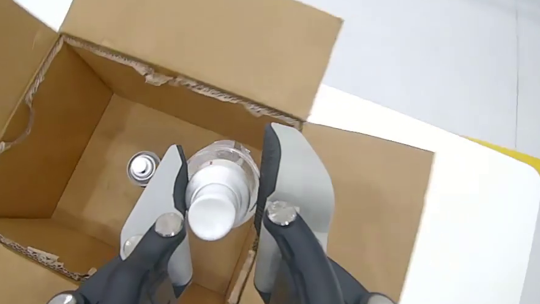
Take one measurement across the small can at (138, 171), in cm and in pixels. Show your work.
Real size ≈ 3.9 cm
Edges: (132, 181), (151, 153)
Size in pixels = √((151 − 132)² + (181 − 153)²) = 34 px
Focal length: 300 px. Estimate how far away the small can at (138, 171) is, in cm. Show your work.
Distance from the camera = focal length × real size ÷ size in pixels = 300 × 3.9 ÷ 34 = 34.4 cm
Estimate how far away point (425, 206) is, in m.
0.437
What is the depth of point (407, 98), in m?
1.114
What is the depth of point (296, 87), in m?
0.315
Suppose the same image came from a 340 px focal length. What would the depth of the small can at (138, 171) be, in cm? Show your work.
Distance from the camera = focal length × real size ÷ size in pixels = 340 × 3.9 ÷ 34 = 39.0 cm
